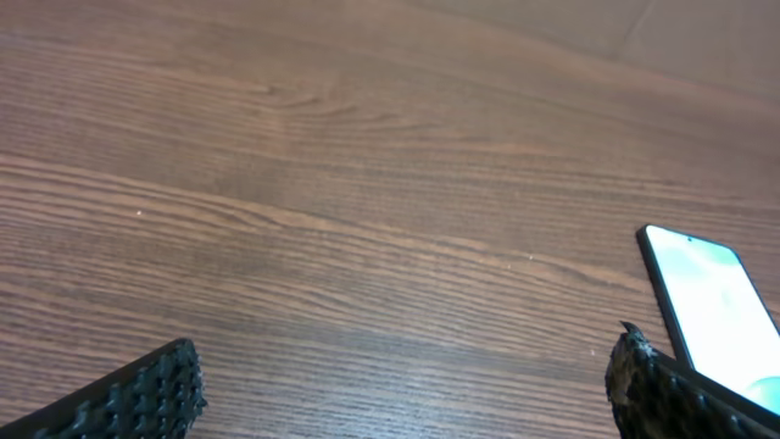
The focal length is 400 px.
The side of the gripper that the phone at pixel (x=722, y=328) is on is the right.
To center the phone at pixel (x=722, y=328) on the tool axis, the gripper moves 8.1 inches to the right and 3.7 inches down.
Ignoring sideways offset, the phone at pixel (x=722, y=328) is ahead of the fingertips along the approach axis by 4.7 inches.
